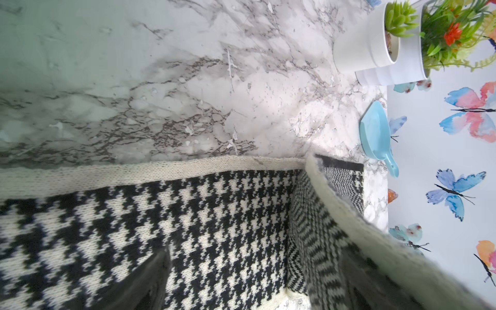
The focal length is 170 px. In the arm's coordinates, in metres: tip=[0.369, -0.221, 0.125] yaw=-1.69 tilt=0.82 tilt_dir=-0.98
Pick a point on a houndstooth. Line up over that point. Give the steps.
Houndstooth: pixel (188, 214)
Spot straight below the gripper: (185, 213)
Offset right in the image: about 0.003 m
Offset up in the image: about -0.001 m
Image right, in the arm's axes = (cos(yaw), sin(yaw)) = (cos(-1.69), sin(-1.69)) = (-0.119, -0.993)
Image up, in the arm's axes = (-sin(yaw), cos(yaw)) = (0.993, -0.119)
Move = offset right * image right + offset up * image up = 0.003 * (-0.119, -0.993) + (-0.001) * (0.993, -0.119) = (-0.001, -0.003) m
Target = tip + move = (0.369, -0.221) + (-0.001, -0.003) = (0.368, -0.224) m
Distance to move = sqrt((-0.001)^2 + (-0.003)^2) = 0.003 m
Lined up before the move (within 0.02 m)? 0.003 < 0.02, so yes
